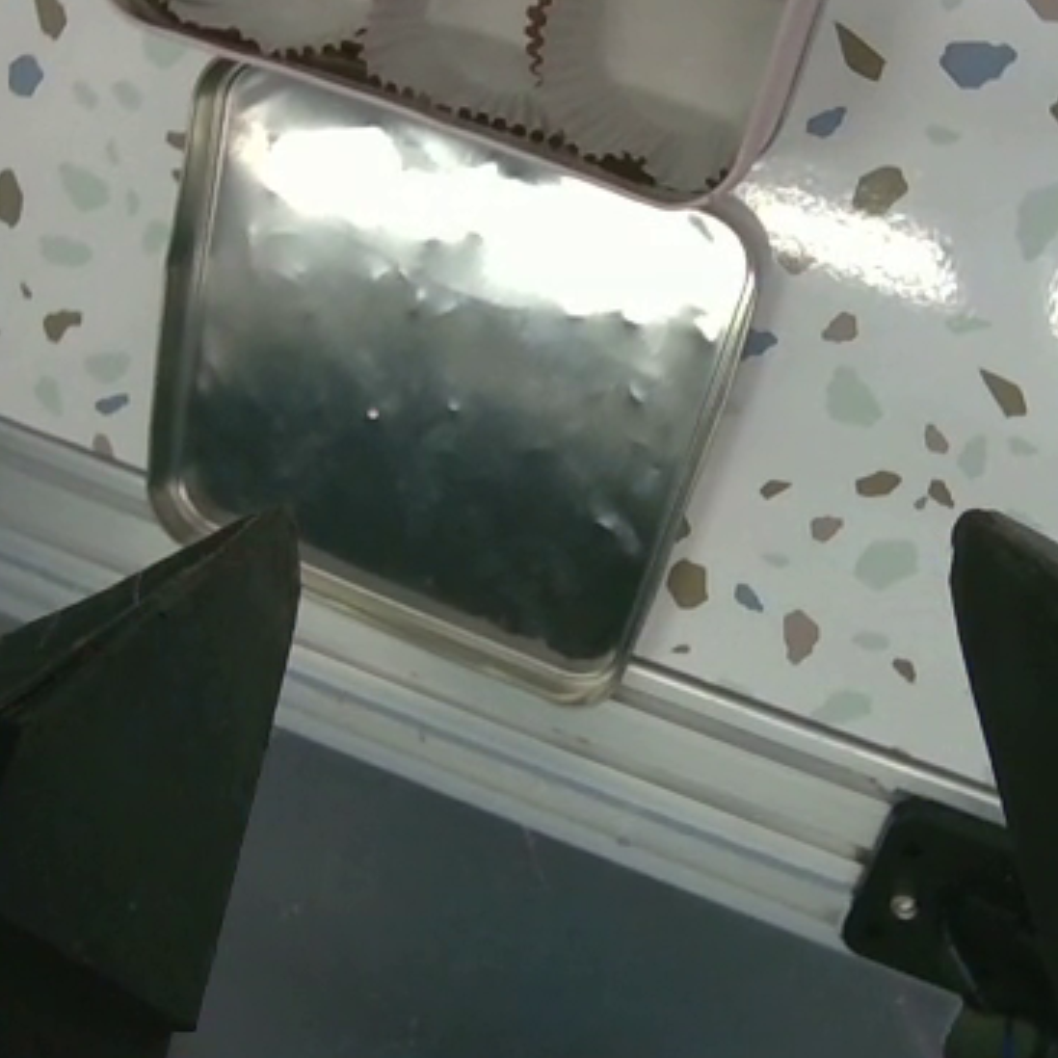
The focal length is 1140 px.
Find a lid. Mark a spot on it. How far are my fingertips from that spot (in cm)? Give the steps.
Where the fingertips would meet: at (621, 539), depth ≈ 14.9 cm
Lid: at (446, 348), depth ≈ 37.1 cm
Forward = object depth - fingertip depth = 37.1 - 14.9 = 22.2 cm
Right of the fingertips ≈ -5.9 cm
Down from the fingertips ≈ -3.5 cm
Total distance = √(forward² + right² + down²) = √(22.2² + (-5.9)² + (-3.5)²) = 23.2 cm
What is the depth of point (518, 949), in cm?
46.1
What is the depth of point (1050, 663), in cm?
11.4
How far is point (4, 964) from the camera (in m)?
0.081
